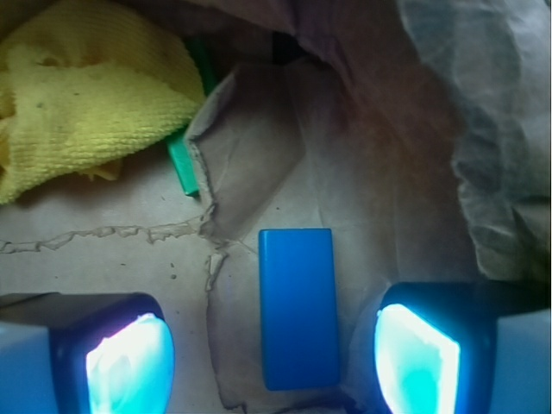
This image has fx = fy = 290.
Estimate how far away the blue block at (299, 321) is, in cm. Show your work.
Physical span ≈ 6.2 cm
Edges: (295, 229), (302, 388)
Apparent span = √((302 - 295)² + (388 - 229)²) = 159 px
Depth = focal length × physical span / apparent span = 290 × 6.2 / 159 = 11.3 cm
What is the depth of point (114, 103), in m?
0.11
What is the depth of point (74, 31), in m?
0.10
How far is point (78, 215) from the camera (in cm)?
12.7
